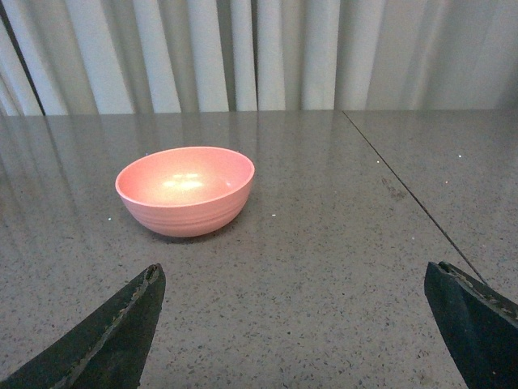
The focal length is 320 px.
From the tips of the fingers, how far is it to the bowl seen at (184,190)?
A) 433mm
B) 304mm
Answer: B) 304mm
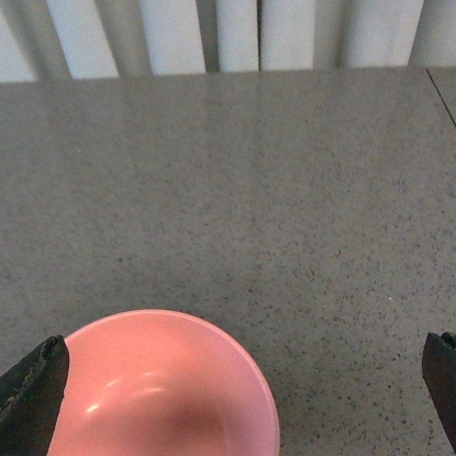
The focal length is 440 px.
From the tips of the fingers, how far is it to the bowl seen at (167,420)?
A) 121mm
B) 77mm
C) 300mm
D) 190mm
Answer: D) 190mm
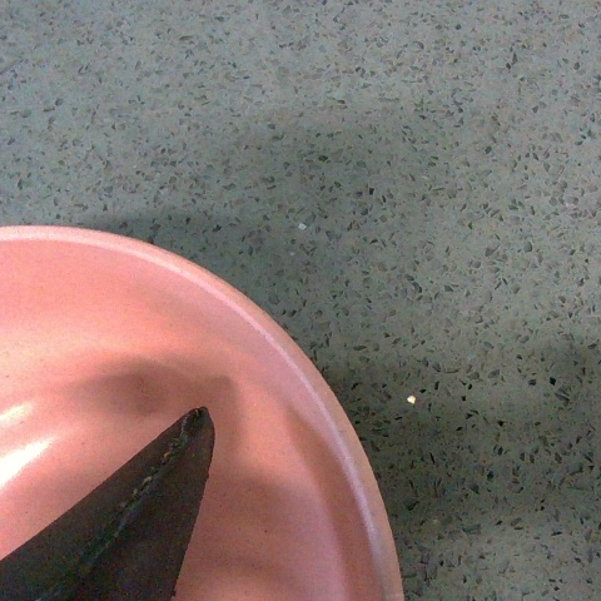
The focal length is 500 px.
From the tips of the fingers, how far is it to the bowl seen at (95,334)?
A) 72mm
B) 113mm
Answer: A) 72mm
